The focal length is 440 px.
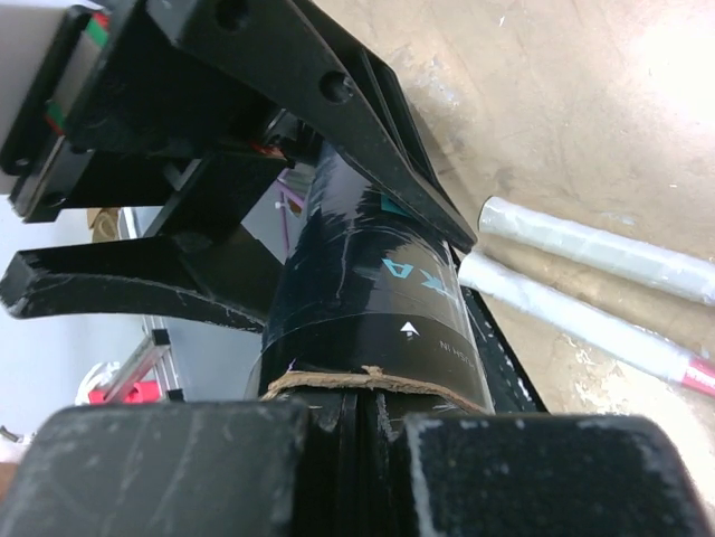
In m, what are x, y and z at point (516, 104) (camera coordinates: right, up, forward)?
(0.121, 0.138, 0.353)

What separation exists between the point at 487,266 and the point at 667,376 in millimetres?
138

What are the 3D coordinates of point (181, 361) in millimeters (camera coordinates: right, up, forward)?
(-293, -137, 693)

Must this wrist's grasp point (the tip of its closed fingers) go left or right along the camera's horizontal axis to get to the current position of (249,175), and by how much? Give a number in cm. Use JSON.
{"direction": "left", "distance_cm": 4.4}

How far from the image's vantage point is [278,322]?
114mm

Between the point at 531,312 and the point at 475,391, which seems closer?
the point at 475,391

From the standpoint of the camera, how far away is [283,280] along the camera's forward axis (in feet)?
0.439

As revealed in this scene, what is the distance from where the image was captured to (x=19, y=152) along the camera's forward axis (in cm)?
11.2

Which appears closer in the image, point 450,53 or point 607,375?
point 607,375

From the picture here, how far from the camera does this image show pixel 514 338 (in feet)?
1.145

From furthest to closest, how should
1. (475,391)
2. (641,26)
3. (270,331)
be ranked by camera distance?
(641,26)
(270,331)
(475,391)

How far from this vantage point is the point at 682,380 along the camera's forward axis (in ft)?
0.847

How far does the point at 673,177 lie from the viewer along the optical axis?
0.282 m

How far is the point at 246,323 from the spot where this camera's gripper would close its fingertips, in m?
0.047

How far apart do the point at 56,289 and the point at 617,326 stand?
0.987ft

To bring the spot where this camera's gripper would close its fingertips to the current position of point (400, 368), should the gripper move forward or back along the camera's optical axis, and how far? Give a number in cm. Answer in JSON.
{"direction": "back", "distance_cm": 5.6}

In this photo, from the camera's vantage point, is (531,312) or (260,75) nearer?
(260,75)

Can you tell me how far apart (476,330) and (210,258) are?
255 millimetres

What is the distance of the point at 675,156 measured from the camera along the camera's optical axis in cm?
28.1

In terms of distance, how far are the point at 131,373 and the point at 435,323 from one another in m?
0.794

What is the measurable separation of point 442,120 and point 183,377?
548mm

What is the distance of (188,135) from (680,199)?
0.295m

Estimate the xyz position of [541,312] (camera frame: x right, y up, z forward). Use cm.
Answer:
(12.7, -2.7, 31.8)

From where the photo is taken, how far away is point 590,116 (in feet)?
1.038

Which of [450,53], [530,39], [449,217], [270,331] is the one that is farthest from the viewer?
[450,53]

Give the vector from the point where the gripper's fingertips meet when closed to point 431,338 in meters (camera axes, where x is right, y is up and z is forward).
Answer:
(0.016, 0.004, -0.050)

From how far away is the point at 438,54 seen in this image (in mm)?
404
